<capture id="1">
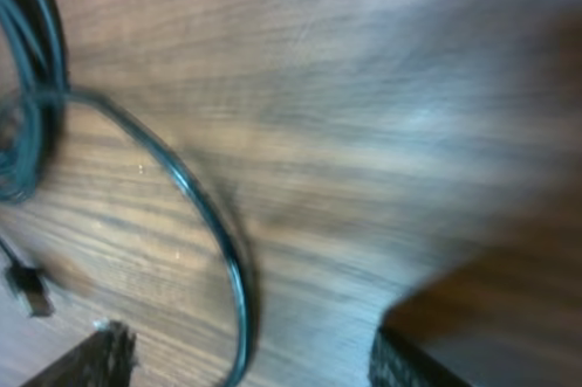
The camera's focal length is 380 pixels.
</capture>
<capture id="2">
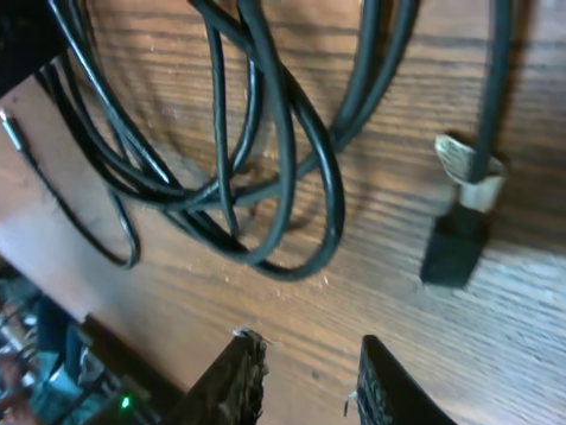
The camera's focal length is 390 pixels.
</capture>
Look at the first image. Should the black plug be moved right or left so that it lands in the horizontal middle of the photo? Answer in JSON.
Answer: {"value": "right"}
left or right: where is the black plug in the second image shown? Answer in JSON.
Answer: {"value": "right"}
